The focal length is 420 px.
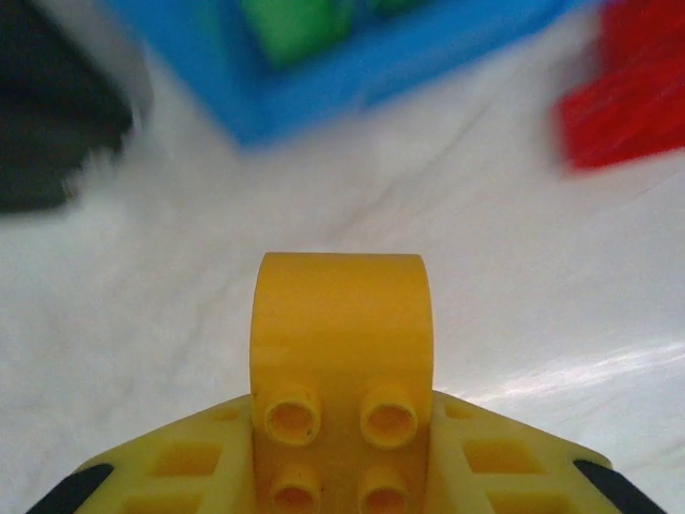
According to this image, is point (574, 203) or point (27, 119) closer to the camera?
point (27, 119)

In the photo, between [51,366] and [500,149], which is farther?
[51,366]

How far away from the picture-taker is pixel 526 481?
5.7 cm

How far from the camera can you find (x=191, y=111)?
190 millimetres

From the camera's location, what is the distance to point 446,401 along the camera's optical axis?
0.084 metres

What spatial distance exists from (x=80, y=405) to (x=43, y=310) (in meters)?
0.055

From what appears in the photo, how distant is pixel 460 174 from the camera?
185 millimetres

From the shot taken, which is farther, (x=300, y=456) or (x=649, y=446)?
(x=649, y=446)

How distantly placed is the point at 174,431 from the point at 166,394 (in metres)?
0.164

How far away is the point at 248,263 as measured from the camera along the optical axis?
201 millimetres

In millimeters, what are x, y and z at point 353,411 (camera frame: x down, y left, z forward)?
(26, -3, 72)

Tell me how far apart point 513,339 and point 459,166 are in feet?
0.278

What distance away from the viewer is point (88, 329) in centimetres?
21.6

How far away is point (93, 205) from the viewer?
203 mm

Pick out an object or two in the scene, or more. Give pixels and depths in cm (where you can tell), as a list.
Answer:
- blue bin [246,107]
- yellow lego [340,321]: 7.1 cm

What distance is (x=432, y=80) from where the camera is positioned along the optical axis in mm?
178

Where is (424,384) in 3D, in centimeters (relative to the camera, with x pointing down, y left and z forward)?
(2.1, -1.5, 7.1)

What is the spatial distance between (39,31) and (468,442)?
0.608 ft
